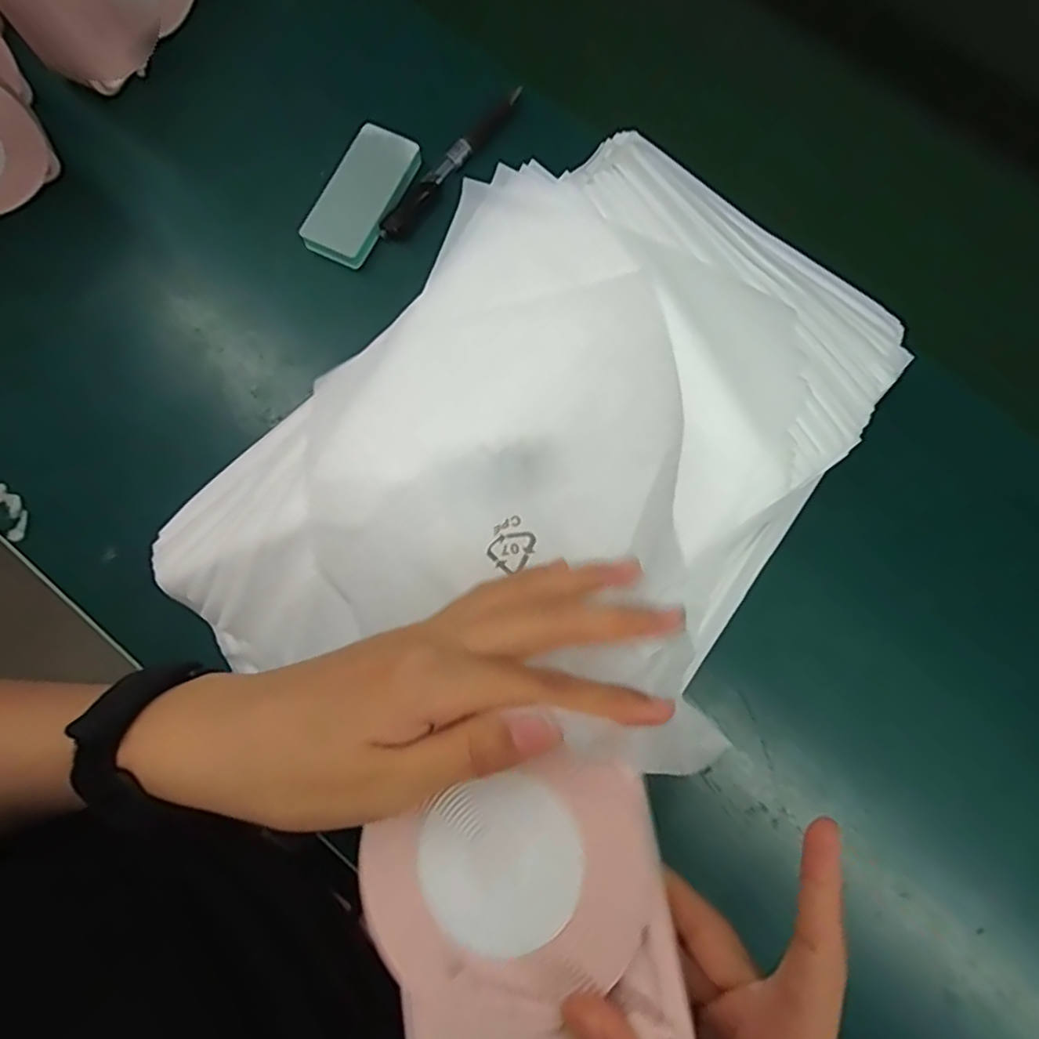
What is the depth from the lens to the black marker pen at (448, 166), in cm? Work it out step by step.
Edges: (518, 86), (386, 238)
Real span parallel to the image plane ~ 13.5 cm
Apparent span = sqrt((518 - 386)**2 + (238 - 86)**2) = 201 px
Focal length ~ 620 px
Distance from the camera = focal length * real span / apparent span = 620 * 13.5 / 201 = 41.6 cm
